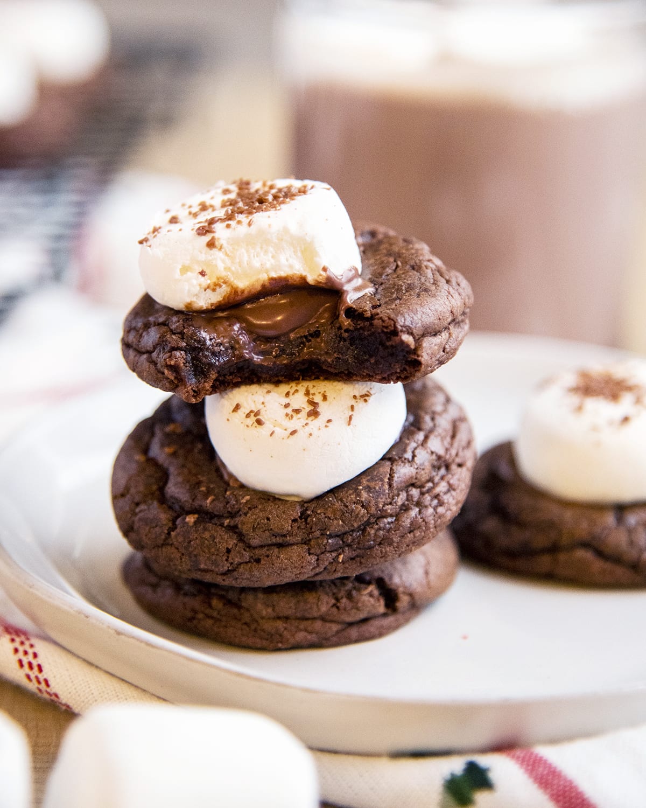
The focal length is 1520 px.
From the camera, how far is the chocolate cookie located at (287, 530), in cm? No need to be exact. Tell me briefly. 27 cm.
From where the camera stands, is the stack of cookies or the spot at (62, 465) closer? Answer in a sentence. It looks like the stack of cookies is nearer.
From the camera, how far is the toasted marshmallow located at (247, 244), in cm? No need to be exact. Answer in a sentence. I'd say 26 cm.
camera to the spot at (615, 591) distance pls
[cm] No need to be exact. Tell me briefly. Close to 31 cm.
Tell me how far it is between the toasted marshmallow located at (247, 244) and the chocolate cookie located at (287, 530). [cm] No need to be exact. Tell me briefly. approx 5 cm
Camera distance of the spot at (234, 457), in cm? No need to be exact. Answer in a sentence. The camera is 28 cm from the spot at (234, 457).
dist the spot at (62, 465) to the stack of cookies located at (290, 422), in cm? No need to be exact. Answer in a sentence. They're about 9 cm apart.
